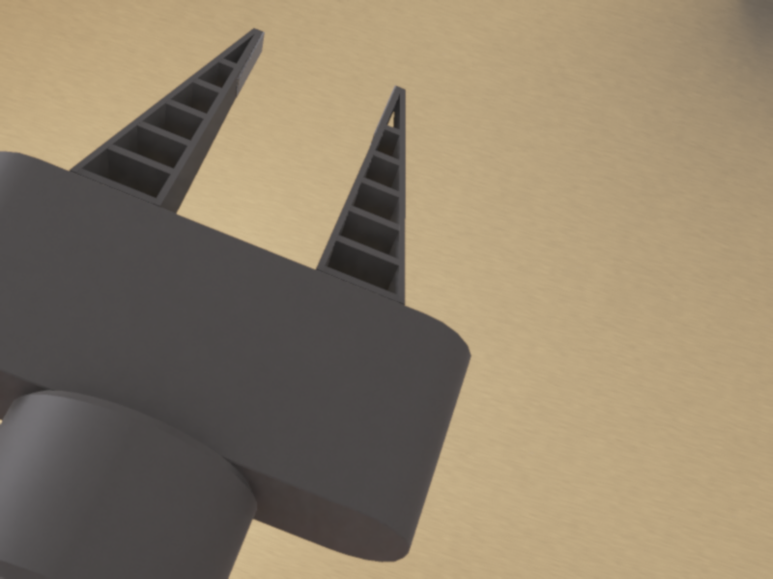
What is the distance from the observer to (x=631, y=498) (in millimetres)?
1382

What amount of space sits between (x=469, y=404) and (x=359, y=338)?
3.779 feet

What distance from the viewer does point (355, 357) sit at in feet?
0.91

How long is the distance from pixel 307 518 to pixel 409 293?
1.19 meters

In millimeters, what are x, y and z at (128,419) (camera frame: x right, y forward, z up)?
(-64, 241, -32)

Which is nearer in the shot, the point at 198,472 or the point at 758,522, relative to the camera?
the point at 198,472

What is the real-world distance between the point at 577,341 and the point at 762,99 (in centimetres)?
54.7

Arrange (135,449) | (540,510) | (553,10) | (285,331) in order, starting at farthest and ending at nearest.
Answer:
(553,10)
(540,510)
(285,331)
(135,449)

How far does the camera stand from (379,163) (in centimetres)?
33.1

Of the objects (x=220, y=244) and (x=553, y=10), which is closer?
(x=220, y=244)

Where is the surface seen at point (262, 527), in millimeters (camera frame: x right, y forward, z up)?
(-170, 1336, -326)

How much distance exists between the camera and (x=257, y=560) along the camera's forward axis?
1321mm

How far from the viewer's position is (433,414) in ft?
0.91

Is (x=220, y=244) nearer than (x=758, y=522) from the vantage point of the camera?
Yes

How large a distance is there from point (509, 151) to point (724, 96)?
1.255 ft

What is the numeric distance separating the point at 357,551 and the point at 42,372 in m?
0.10

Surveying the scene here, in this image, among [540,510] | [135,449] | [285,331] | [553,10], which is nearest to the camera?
[135,449]

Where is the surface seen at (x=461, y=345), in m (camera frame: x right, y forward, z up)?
(0.022, 0.292, -0.017)

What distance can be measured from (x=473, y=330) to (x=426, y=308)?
0.255 ft

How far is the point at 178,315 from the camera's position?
271 mm

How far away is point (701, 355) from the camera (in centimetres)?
146.3

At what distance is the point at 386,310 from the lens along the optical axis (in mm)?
285

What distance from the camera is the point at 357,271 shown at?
318mm
